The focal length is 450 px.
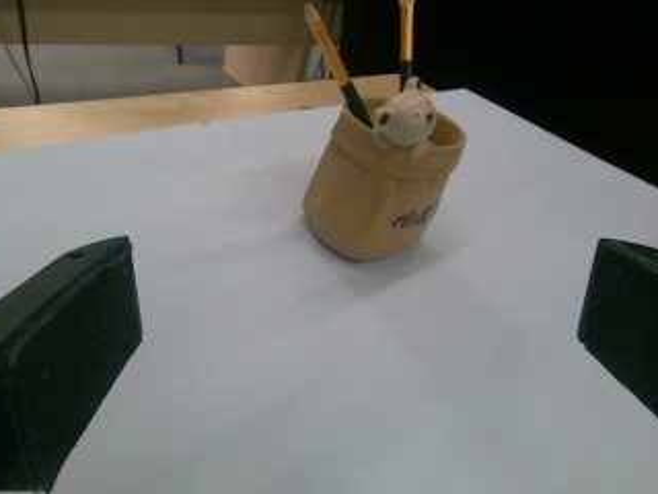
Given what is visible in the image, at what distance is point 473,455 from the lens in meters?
0.19

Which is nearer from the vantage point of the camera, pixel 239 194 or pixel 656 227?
pixel 239 194

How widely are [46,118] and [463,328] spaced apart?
350 mm

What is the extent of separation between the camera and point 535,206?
39.0 cm

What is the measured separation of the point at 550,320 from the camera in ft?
0.91

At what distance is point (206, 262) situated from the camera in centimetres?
24.0

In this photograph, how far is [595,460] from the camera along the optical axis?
8.14 inches

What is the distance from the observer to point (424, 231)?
288mm

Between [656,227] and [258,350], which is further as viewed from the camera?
[656,227]

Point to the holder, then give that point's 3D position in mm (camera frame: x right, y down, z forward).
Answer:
[381,190], at (28, -30, 241)

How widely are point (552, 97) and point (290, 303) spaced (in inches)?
44.08

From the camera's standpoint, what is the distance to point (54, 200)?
247 mm

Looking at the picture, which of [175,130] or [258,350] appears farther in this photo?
[175,130]

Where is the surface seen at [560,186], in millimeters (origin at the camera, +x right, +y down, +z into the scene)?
(221, -58, 434)

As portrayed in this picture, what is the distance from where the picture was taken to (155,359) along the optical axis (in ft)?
0.61

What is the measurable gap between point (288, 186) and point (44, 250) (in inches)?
6.22

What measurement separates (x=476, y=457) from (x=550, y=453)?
0.128ft

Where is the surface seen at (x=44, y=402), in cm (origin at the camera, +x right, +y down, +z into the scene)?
(-4.1, 2.2, 6.2)
